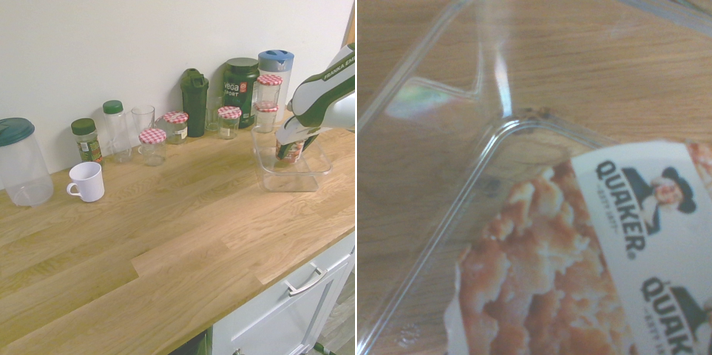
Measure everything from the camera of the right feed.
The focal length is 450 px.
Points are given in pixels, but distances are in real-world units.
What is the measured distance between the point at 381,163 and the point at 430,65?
9.7cm

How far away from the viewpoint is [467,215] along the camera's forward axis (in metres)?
0.35

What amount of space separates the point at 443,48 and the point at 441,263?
0.19m

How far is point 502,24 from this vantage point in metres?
0.40

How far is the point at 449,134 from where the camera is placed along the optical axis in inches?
14.53

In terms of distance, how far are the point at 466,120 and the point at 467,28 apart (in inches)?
3.42

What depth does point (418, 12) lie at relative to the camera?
1.308 ft

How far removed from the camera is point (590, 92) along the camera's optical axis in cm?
38.8

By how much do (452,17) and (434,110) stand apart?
0.289 ft

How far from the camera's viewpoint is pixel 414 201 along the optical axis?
1.142ft

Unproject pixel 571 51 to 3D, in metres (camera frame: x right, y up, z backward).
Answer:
(0.032, 0.111, -0.399)

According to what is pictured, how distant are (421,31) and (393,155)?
117 millimetres

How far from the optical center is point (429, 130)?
14.51 inches

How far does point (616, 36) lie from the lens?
0.41 metres

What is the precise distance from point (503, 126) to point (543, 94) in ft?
0.15

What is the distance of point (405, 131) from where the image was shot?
36.7 centimetres

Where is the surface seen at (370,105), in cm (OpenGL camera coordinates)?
(-13.6, 6.0, -36.7)

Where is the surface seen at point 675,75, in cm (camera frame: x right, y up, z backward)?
(12.2, 8.8, -39.5)
